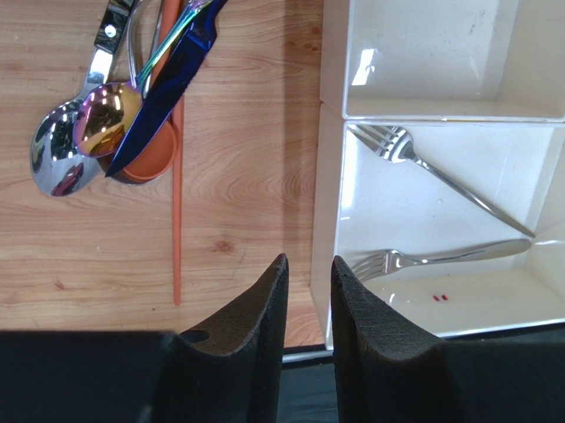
Question: the blue knife at column 172, row 79 or the orange chopstick at column 177, row 202 nearer to camera
Answer: blue knife

Question: the silver spoon at column 53, row 158 or point column 317, row 270 nearer to camera
Answer: silver spoon at column 53, row 158

Question: the iridescent spoon at column 106, row 119 or point column 439, row 134 nearer to camera
Answer: iridescent spoon at column 106, row 119

Question: point column 110, row 237 or point column 437, row 18 nearer to camera
Answer: point column 437, row 18

Question: Between the iridescent spoon at column 106, row 119 and point column 110, row 237, how far is it? I need it in centimetres. Leave out the unit.
Answer: 10

Question: how far away is point column 337, row 212 from the camera in this shot
I need it in centimetres. Leave out the unit.
Answer: 24

